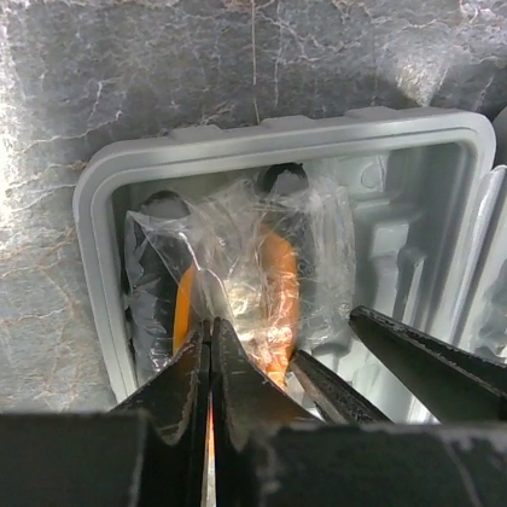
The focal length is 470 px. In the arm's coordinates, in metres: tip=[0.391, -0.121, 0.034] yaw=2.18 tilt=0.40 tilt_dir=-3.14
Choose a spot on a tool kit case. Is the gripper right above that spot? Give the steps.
Tool kit case: at (473, 221)
Where the gripper would land: (196, 294)
Gap right in the image ≈ 0.087 m
Gap up in the image ≈ 0.030 m
Image right, in the arm's axes = (cos(yaw), sin(yaw)) = (cos(2.18), sin(2.18)) = (-0.572, 0.820)
Image up, in the arm's axes = (-sin(yaw), cos(yaw)) = (-0.820, -0.572)
Move = gap right × image right + gap up × image up = 0.087 × (-0.572, 0.820) + 0.030 × (-0.820, -0.572) = (-0.074, 0.054) m
Goal = tip + move = (0.391, -0.121) + (-0.074, 0.054) = (0.317, -0.067) m
Length of the move = √((-0.074)² + 0.054²) = 0.092 m
Lined up (within 0.02 m)? 0.092 ≥ 0.02, so no
